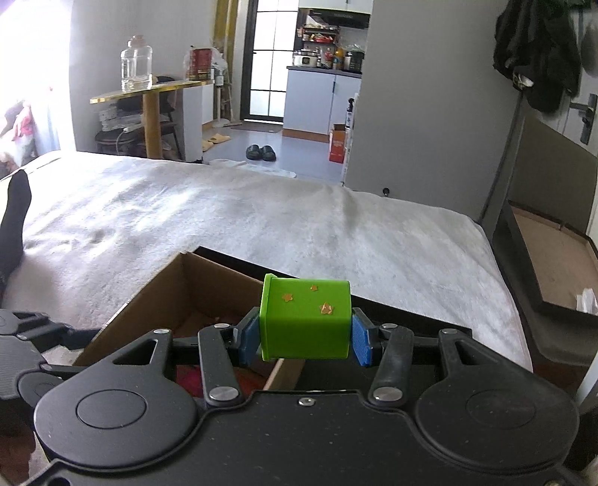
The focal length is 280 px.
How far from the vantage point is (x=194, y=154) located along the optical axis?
5.602 ft

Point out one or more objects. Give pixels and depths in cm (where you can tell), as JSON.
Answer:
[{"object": "green block", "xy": [305, 320], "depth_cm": 11.6}, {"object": "cardboard box", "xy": [194, 284], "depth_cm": 27.1}, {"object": "brown panel", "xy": [549, 257]}, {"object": "glass jar", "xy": [137, 67]}]

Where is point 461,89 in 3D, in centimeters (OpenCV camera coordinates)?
(77.3, -77.0, 106.3)

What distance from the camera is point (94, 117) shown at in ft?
3.70

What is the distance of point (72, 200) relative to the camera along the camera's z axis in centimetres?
50.8

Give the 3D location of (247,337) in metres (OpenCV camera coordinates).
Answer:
(-0.022, 0.034, 0.097)

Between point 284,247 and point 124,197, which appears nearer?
point 284,247

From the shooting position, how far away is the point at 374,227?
0.52 metres

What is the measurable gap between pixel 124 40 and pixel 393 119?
1.68 m

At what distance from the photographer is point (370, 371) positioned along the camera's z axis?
0.879 feet

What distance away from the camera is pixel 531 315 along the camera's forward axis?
14.28 inches

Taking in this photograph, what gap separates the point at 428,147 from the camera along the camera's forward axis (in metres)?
1.28

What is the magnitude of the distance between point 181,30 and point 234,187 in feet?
5.00

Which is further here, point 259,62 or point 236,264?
point 259,62

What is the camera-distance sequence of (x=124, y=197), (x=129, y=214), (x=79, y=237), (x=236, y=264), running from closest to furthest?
(x=236, y=264) < (x=79, y=237) < (x=129, y=214) < (x=124, y=197)

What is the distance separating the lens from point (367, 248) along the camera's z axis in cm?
46.1

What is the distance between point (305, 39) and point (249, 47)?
25.62 inches

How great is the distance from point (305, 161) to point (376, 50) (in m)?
1.04
